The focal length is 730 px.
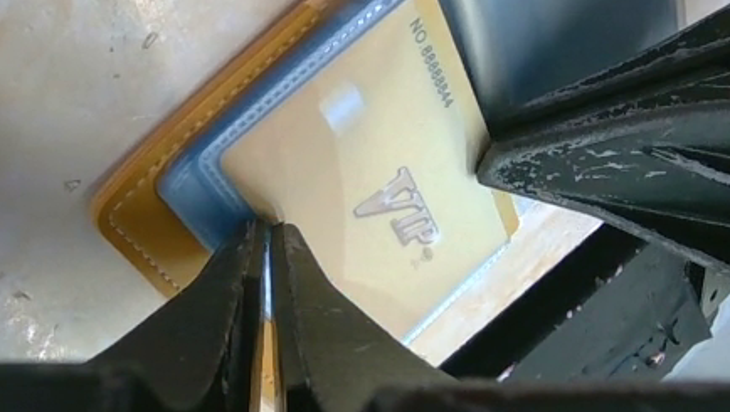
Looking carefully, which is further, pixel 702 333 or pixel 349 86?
pixel 702 333

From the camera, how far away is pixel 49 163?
0.117 metres

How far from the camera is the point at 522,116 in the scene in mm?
171

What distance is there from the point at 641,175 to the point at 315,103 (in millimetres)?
75

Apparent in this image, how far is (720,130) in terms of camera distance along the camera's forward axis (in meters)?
0.152

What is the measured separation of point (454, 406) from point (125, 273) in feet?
0.384

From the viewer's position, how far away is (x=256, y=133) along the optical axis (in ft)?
0.442

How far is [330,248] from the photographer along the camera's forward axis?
6.36 inches

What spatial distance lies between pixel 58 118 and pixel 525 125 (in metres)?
0.103

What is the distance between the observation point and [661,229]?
0.175 m

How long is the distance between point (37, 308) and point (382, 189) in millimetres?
75

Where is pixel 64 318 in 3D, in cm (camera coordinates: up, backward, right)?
(-2.2, -13.4, -5.7)

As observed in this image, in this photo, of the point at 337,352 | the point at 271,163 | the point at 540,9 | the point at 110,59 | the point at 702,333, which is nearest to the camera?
the point at 337,352

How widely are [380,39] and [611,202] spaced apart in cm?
7.0

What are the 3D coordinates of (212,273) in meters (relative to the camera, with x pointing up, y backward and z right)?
(-0.010, -0.110, -0.023)

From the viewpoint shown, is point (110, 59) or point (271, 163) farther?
point (271, 163)

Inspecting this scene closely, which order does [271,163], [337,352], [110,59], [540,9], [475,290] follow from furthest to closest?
1. [475,290]
2. [540,9]
3. [271,163]
4. [110,59]
5. [337,352]

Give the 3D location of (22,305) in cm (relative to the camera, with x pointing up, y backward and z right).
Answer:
(-1.8, -12.6, -6.2)

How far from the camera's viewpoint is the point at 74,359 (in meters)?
0.140

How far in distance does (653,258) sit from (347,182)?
8.25 inches

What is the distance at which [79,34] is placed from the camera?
0.360ft

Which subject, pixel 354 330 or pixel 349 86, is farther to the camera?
pixel 349 86

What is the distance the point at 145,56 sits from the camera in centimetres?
12.0
